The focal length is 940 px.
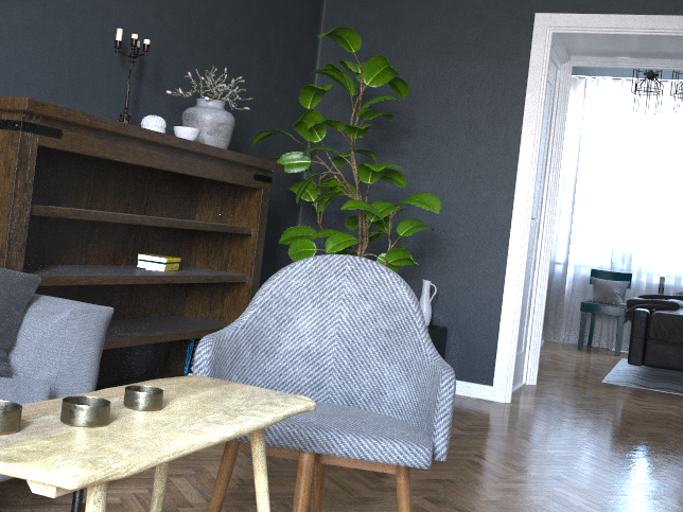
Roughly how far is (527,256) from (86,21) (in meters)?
2.91

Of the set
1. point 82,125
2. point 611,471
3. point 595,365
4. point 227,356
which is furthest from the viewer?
point 595,365

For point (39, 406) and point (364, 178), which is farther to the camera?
point (364, 178)

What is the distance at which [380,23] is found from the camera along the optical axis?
5.85 m

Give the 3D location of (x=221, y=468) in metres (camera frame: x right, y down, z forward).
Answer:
(-0.31, 0.54, 2.41)

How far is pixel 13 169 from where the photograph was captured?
113 inches

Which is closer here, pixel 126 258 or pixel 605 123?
pixel 126 258

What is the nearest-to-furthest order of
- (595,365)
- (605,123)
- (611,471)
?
(611,471)
(595,365)
(605,123)

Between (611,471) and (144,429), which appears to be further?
(611,471)

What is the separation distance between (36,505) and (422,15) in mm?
4010

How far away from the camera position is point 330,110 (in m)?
5.96

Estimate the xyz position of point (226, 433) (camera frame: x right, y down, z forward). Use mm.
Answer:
(-179, 275, 1469)

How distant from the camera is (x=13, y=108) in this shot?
283 cm

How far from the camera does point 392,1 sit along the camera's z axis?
229 inches

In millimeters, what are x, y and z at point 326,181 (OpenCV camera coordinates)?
(-80, -385, 4863)

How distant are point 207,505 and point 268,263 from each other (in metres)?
2.89

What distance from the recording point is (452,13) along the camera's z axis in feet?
18.7

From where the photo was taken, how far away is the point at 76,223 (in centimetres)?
380

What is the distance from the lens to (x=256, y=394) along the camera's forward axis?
1791 millimetres

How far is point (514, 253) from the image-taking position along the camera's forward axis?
549 cm

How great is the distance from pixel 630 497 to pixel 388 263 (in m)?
1.67

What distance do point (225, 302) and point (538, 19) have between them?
2499 millimetres

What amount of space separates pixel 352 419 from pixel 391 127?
3.68 metres
